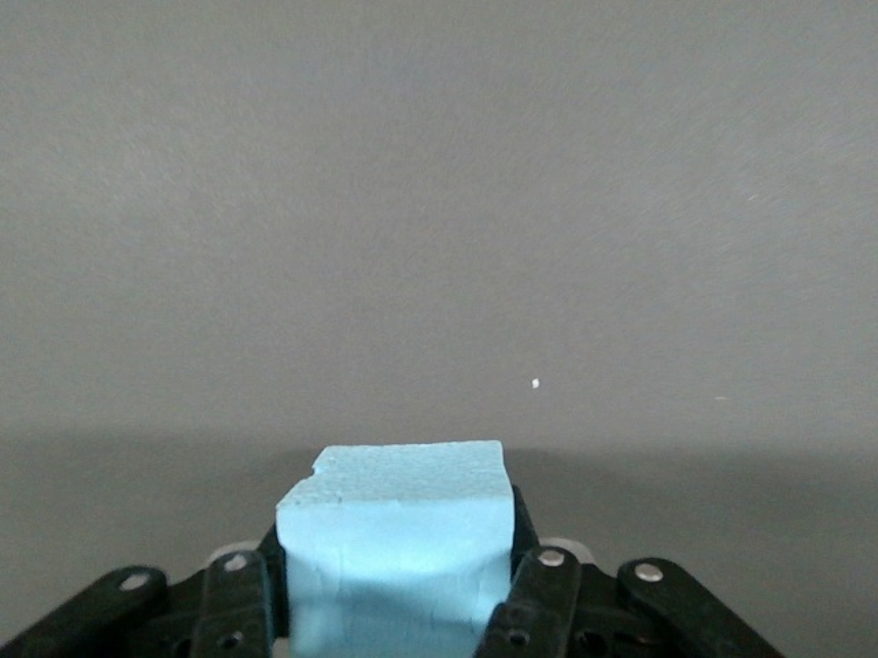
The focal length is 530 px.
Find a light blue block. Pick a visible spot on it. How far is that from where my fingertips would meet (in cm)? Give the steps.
Where the fingertips would meet: pixel (409, 535), depth: about 16.4 cm
Light blue block: pixel (394, 535), depth: about 12.2 cm
Forward = object depth - fingertip depth = 12.2 - 16.4 = -4.2 cm
Right of the fingertips: about -0.1 cm
Down from the fingertips: about -1.6 cm
Straight-line distance = sqrt(forward^2 + right^2 + down^2) = sqrt((-4.2)^2 + (-0.1)^2 + (-1.6)^2) = 4.5 cm
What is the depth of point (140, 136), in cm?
21.4
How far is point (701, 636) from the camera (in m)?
0.09
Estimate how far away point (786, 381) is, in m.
0.21
